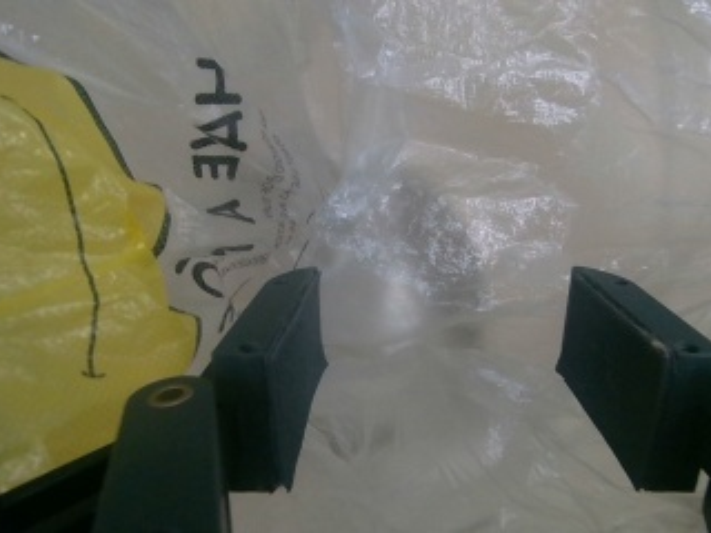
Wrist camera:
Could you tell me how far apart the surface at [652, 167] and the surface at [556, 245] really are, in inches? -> Best guess: 3.2 inches.
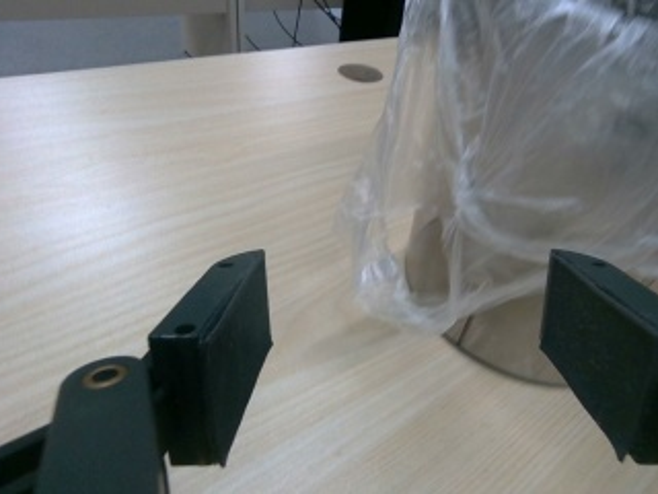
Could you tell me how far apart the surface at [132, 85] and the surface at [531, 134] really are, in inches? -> Best guess: 14.5 inches.
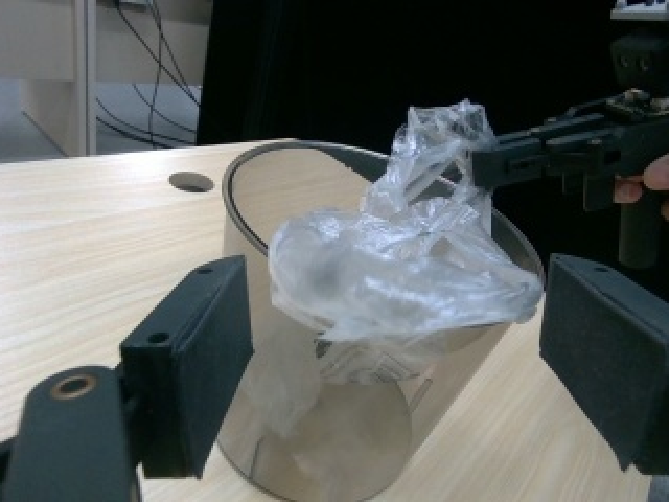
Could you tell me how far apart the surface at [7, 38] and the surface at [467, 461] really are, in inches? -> Best guess: 65.9 inches.
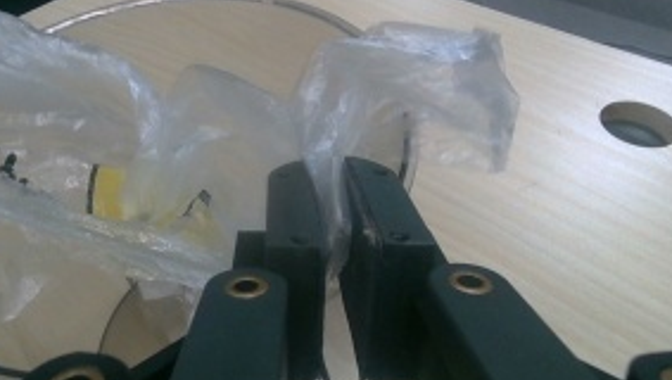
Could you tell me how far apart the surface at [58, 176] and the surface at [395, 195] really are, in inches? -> Best guess: 5.0 inches.
